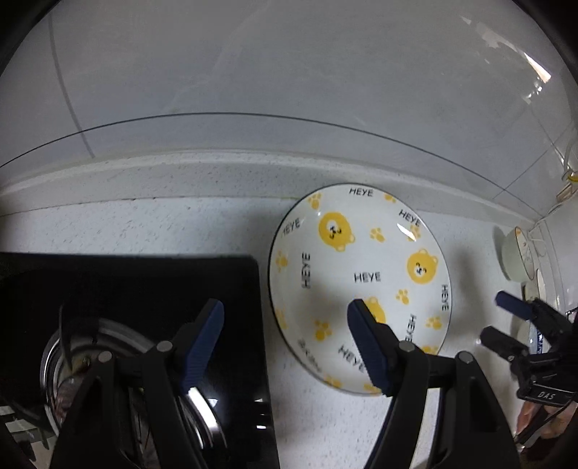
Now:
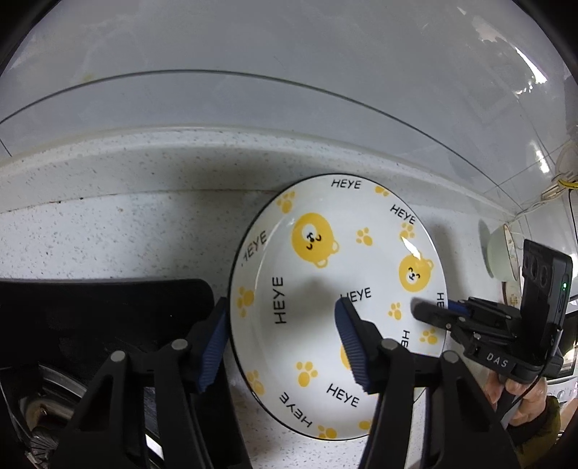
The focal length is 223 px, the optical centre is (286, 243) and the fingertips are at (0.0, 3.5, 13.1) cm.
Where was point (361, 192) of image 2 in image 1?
[373, 199]
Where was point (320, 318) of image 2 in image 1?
[337, 290]
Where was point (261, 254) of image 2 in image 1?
[295, 234]
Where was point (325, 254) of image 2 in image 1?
[344, 242]
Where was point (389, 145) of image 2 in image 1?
[396, 162]
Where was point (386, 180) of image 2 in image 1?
[394, 189]
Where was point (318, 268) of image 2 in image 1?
[337, 252]
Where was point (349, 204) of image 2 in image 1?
[364, 207]
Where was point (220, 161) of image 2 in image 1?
[266, 174]
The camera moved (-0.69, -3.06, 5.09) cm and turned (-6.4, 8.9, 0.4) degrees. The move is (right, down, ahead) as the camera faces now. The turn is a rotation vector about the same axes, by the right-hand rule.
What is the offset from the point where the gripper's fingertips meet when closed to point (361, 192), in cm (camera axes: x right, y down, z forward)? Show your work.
In image 1: (373, 199)
Lens distortion: too large to triangulate
Estimated depth: about 15.5 cm
Right of the camera: about 5.6 cm
Down from the camera: about -3.8 cm
From the fingertips = (right, down, depth) - fingertips = (5.6, -3.8, 15.5) - (0.0, 3.5, 13.1) = (5.6, -7.3, 2.4) cm
Is that point where the fingertips would close? no
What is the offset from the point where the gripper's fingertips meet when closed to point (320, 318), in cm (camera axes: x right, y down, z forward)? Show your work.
In image 1: (337, 290)
Lens distortion: small
With the camera's turn undone = (337, 290) rotated by (6.4, -8.9, -0.4) degrees = (301, 263)
Disparity in y = 263 - 318 = -55 px
Pixels from centre = 263 - 243 = 20 px
Depth = (focal length * move down - pixels from centre * move ahead) / disparity = (223 * (-3.06) - 20 * 5.09) / (-55) = (-682.38 - 101.8) / (-55) = -784.18 / (-55) = 14.3 cm
Right of the camera: about 2.3 cm
Down from the camera: about 5.1 cm
From the fingertips = (right, down, depth) - fingertips = (2.3, 5.1, 14.3) - (0.0, 3.5, 13.1) = (2.3, 1.6, 1.2) cm
Is that point where the fingertips would close? no
